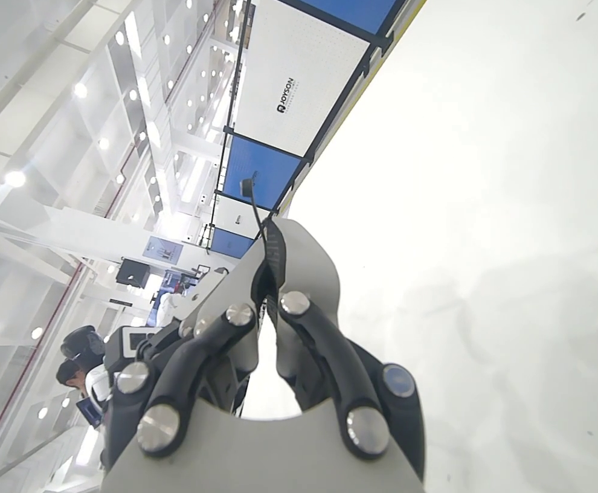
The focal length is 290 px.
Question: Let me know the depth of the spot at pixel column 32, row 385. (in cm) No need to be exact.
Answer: Somewhere near 574 cm.

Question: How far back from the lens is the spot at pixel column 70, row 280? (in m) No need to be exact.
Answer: Roughly 6.40 m from the viewpoint.

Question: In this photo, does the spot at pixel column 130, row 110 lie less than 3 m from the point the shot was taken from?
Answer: No.

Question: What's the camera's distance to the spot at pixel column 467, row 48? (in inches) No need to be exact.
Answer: Roughly 9 in.

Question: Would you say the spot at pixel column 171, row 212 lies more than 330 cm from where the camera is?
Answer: Yes.

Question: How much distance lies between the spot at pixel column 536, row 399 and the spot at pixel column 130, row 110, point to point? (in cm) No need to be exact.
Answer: Roughly 923 cm.

